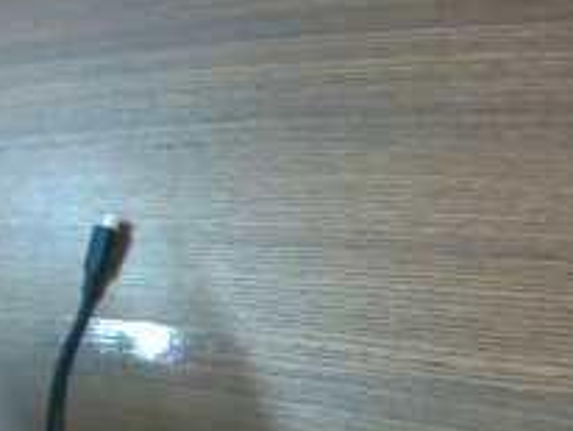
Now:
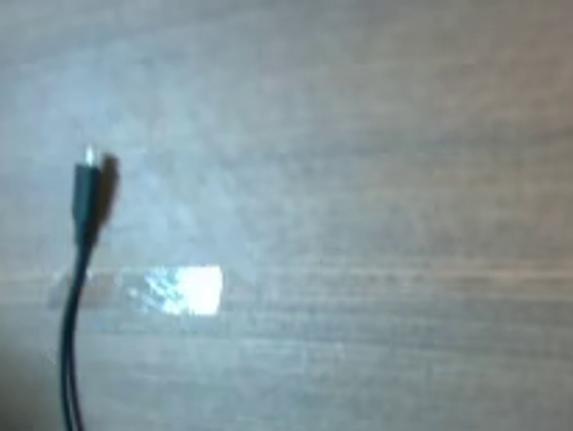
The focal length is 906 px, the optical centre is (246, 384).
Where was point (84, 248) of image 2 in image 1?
[90, 299]
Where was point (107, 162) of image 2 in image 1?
[122, 227]
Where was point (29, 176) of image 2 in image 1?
[46, 229]
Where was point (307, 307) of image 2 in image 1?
[287, 371]
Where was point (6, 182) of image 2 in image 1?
[24, 232]
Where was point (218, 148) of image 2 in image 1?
[225, 228]
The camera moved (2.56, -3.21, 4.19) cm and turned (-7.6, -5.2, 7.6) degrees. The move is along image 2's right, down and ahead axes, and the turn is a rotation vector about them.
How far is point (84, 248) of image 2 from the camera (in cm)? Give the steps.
Same point in image 1: (90, 299)
Lens distortion: small
Without the rotation = (90, 299) rotated by (7.6, 5.2, -7.6) degrees = (153, 194)
Disparity in x = 153 - 84 = 69 px
Pixels from centre = 153 - 246 = -93 px
Depth = (focal length * move right - pixels from centre * move ahead) / disparity = (906 * 2.56 - (-93) * 4.19) / 69 = (2319.36 - (-389.67)) / 69 = 2709.03 / 69 = 39.3 cm
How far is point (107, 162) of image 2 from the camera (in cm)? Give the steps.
Same point in image 1: (122, 227)
Lens distortion: small
Without the rotation = (122, 227) rotated by (7.6, 5.2, -7.6) degrees = (174, 115)
Disparity in x = 174 - 107 = 67 px
Pixels from centre = 174 - 246 = -72 px
Depth = (focal length * move right - pixels from centre * move ahead) / disparity = (906 * 2.56 - (-72) * 4.19) / 67 = (2319.36 - (-301.68)) / 67 = 2621.04 / 67 = 39.1 cm
